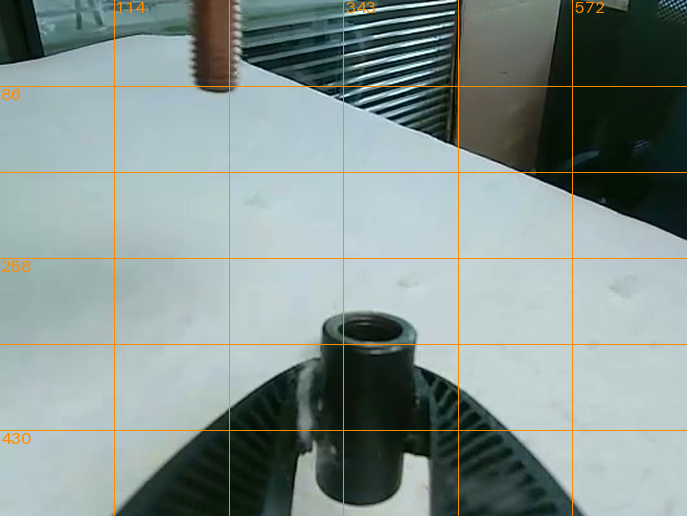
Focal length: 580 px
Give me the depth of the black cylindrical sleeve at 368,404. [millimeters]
120
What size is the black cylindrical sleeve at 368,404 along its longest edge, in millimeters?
42
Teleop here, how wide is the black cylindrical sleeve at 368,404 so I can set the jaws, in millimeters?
19
